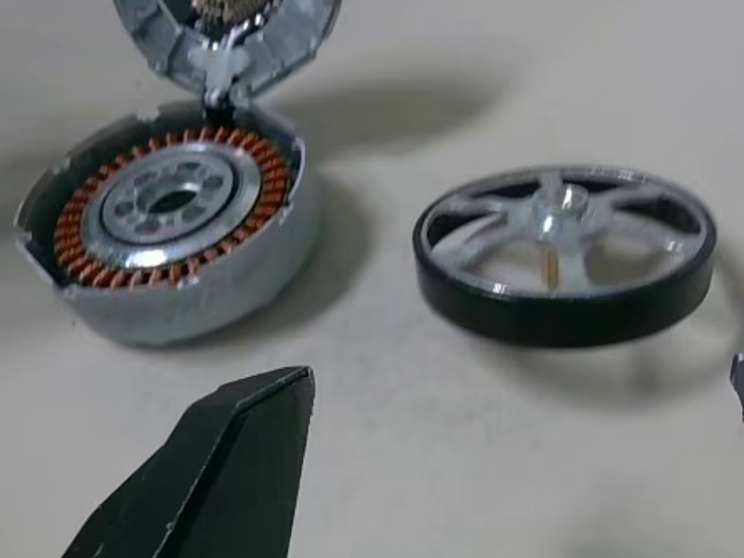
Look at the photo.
### Suppose someone pokes the round silvery metal assembly so it slides left in the picture; does it go toward the centre or away from the centre of the frame?
toward the centre

### The round silvery metal assembly would vanish from the frame earliest under a pan in which direction, right or left?
left

